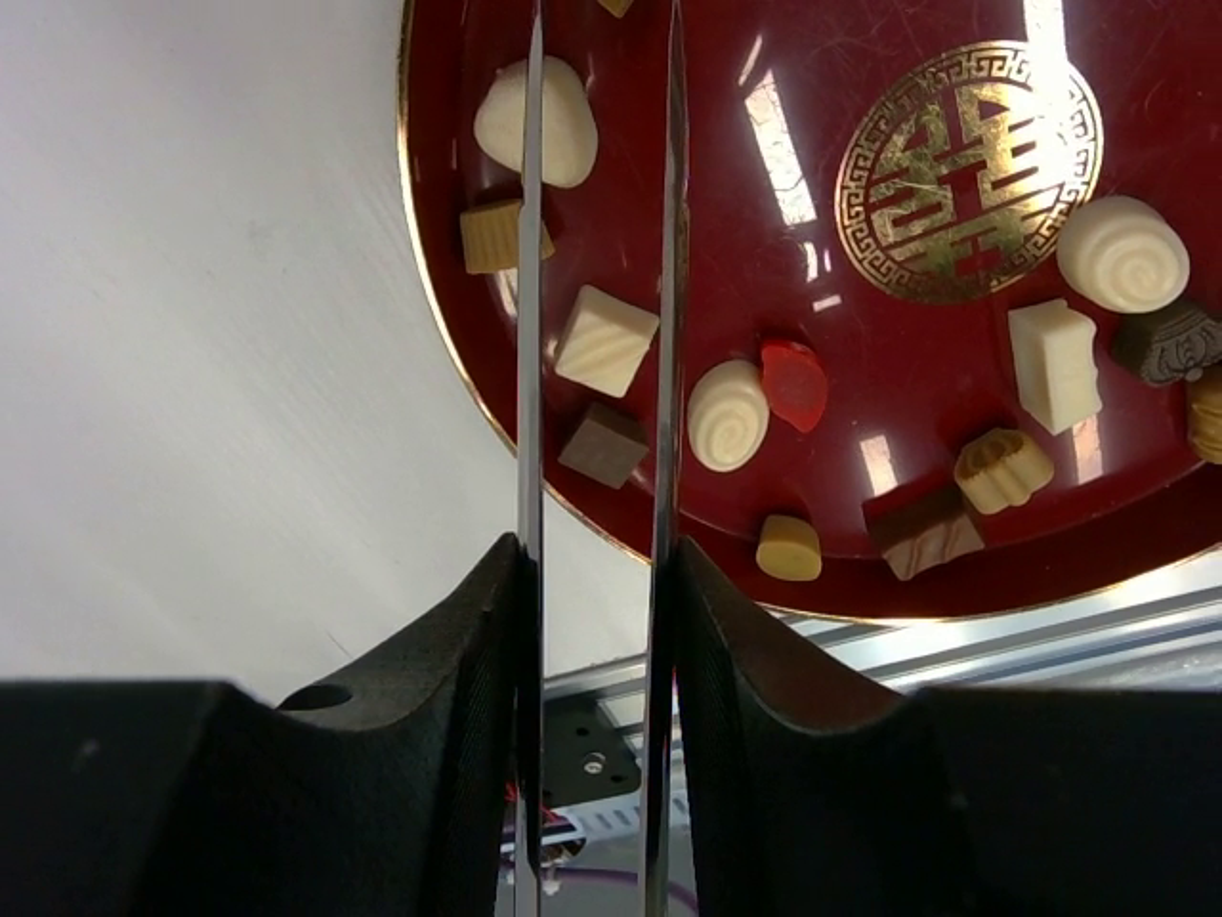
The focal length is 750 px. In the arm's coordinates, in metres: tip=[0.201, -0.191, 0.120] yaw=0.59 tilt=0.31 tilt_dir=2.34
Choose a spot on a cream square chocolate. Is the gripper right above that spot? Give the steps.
Cream square chocolate: at (606, 339)
Spot straight below the gripper: (615, 357)
Gap right in the image: about -0.003 m
Gap up in the image: about 0.007 m
Image right, in the arm's axes = (cos(yaw), sin(yaw)) = (cos(0.59), sin(0.59)) = (0.831, 0.556)
Image up, in the arm's axes = (-sin(yaw), cos(yaw)) = (-0.556, 0.831)
Move = gap right * image right + gap up * image up = -0.003 * (0.831, 0.556) + 0.007 * (-0.556, 0.831) = (-0.006, 0.004) m
Target = tip + move = (0.201, -0.191) + (-0.006, 0.004) = (0.195, -0.187) m
Length of the move = sqrt((-0.006)^2 + 0.004^2) = 0.007 m
Lined up (within 0.02 m)? 0.007 < 0.02, so yes
